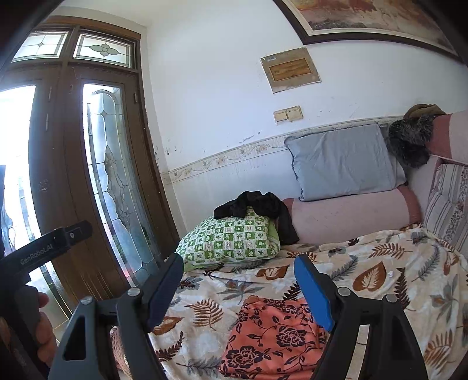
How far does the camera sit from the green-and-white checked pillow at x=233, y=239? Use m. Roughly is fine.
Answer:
0.80 m
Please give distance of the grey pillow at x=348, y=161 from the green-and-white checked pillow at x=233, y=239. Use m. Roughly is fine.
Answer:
0.71 m
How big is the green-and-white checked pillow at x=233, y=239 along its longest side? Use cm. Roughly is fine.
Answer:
50 cm
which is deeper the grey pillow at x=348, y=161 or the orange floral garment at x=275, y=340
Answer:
The grey pillow
